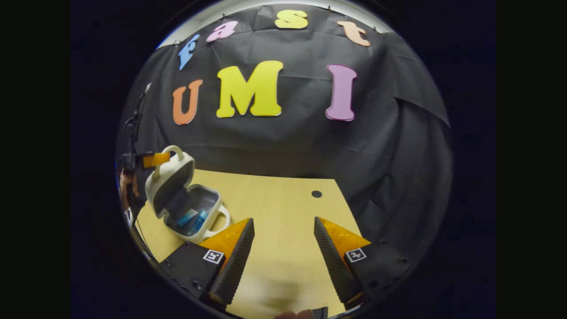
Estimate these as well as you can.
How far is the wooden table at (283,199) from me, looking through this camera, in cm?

66.3 centimeters

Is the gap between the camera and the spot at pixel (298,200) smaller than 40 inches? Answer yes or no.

Yes

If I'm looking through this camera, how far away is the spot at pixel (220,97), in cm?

66.7 centimeters

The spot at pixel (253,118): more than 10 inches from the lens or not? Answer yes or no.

Yes

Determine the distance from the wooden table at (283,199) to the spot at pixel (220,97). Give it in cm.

71.3 centimeters

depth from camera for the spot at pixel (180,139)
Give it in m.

0.840 meters

